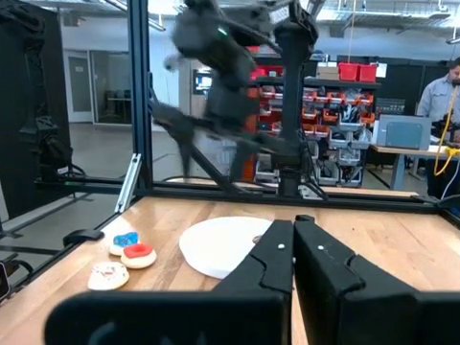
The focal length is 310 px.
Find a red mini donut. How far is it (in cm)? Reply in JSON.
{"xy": [141, 249], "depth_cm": 45.9}
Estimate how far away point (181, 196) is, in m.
0.74
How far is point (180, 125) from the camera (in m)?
0.41
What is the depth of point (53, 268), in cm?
43.1
